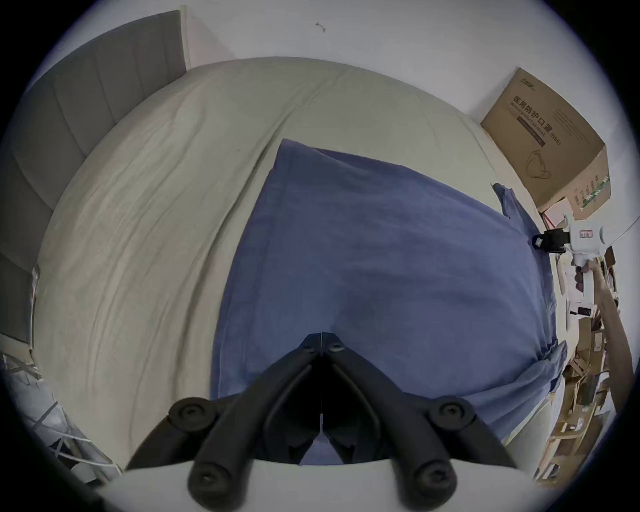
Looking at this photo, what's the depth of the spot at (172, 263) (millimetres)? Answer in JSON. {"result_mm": 134}
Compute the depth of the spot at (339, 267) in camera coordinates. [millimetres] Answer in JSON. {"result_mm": 159}
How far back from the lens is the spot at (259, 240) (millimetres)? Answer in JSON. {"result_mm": 155}
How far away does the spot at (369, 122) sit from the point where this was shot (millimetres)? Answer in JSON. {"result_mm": 269}
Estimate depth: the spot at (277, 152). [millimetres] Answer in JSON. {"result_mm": 201}
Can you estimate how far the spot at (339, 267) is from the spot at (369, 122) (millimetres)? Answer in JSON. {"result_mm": 275}
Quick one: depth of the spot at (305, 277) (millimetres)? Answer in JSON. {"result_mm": 151}
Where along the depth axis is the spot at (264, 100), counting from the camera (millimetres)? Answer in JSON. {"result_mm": 259}
